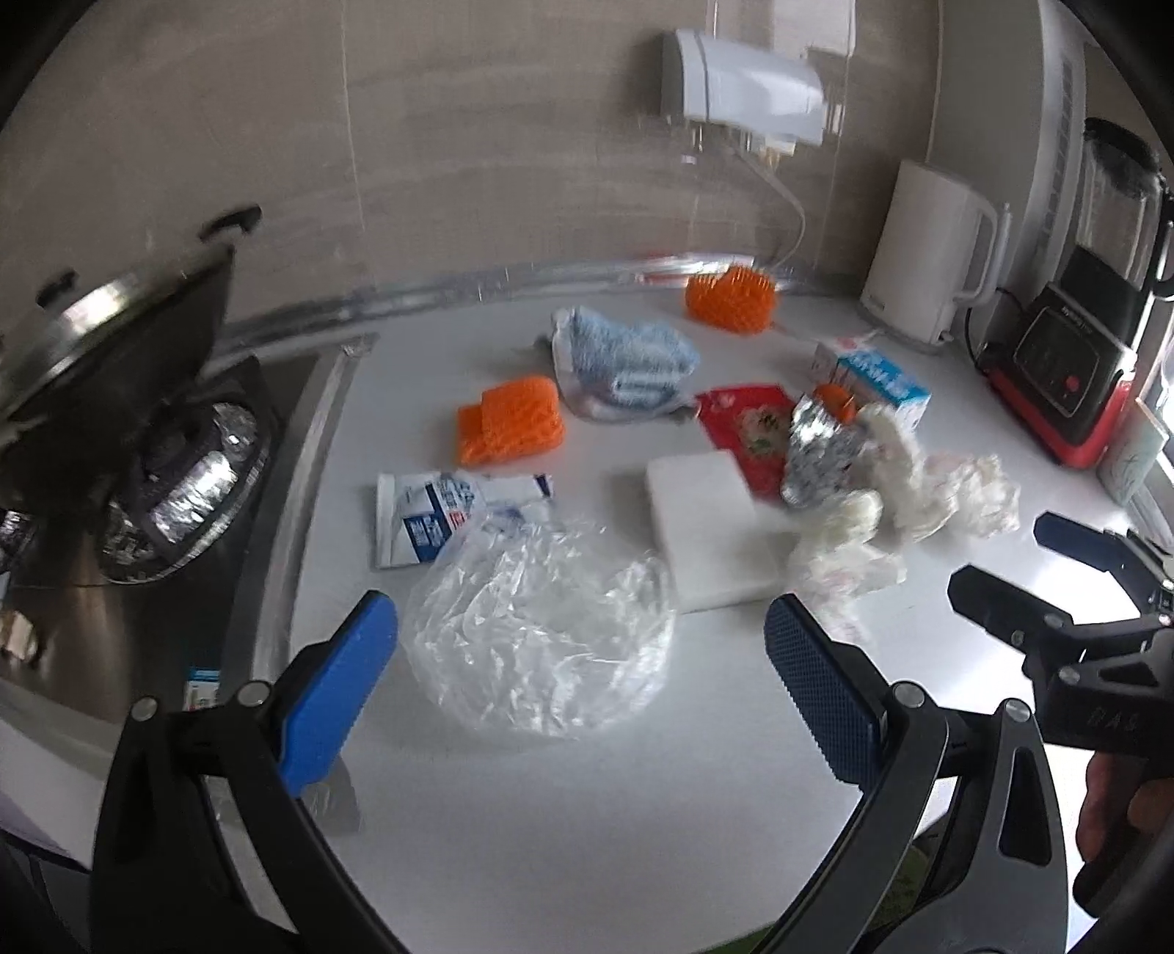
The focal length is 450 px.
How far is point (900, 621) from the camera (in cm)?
21.5
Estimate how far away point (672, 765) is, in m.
0.171
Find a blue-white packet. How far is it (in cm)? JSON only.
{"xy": [441, 514], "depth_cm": 26.0}
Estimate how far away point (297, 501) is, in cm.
27.1
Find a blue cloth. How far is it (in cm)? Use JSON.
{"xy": [624, 360], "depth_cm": 34.1}
